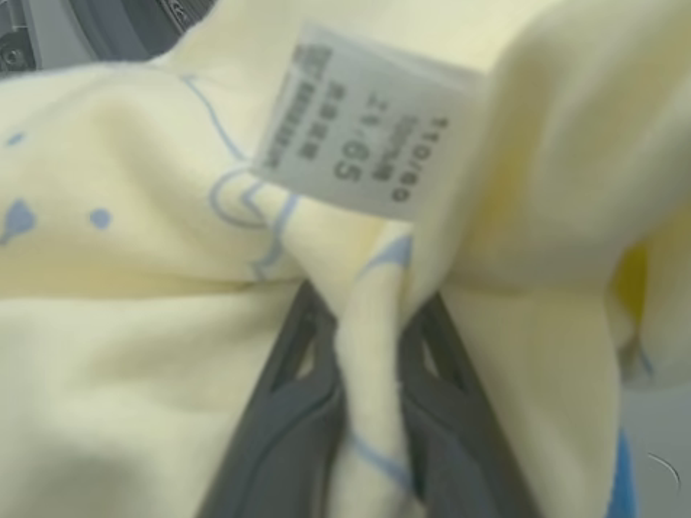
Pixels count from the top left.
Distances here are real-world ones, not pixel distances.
Input: I'd like to know the distance between the spot at [96, 200] and the spot at [484, 296].
Output: 5.7 centimetres
Input: What is the Euclidean distance between the spot at [201, 273] and the spot at [289, 454]?
Output: 3.8 centimetres
Input: Does the spot at [289, 454] or the spot at [201, 273] sit farther from the camera?
Output: The spot at [201, 273]
Input: What's the z-distance of the spot at [25, 126] from the camera?
Output: 10.8 centimetres
Input: What distance separates the spot at [25, 126] from the spot at [222, 166]?
Output: 3.3 centimetres
